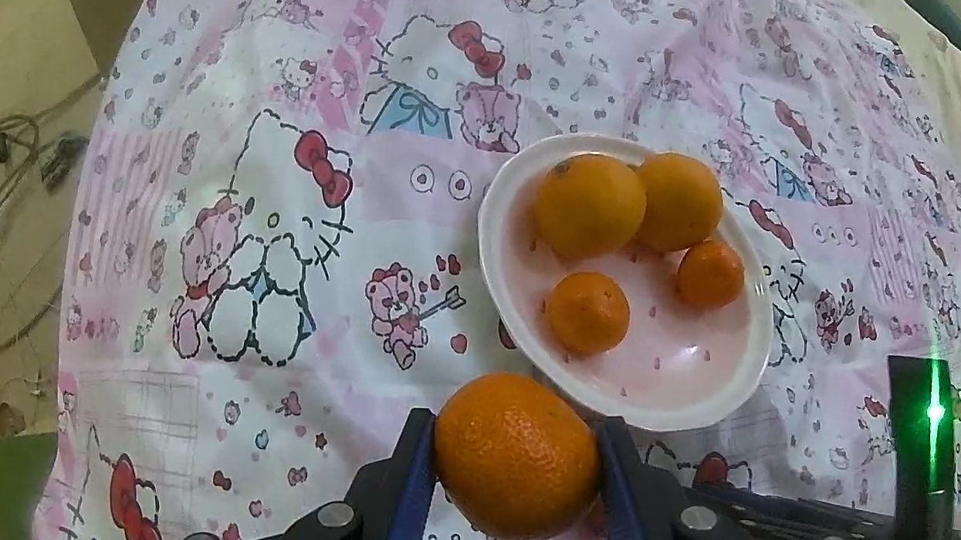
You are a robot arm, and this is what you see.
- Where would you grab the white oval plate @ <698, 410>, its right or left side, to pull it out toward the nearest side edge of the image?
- Right.
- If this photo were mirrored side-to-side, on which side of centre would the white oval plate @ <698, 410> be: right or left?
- Left.
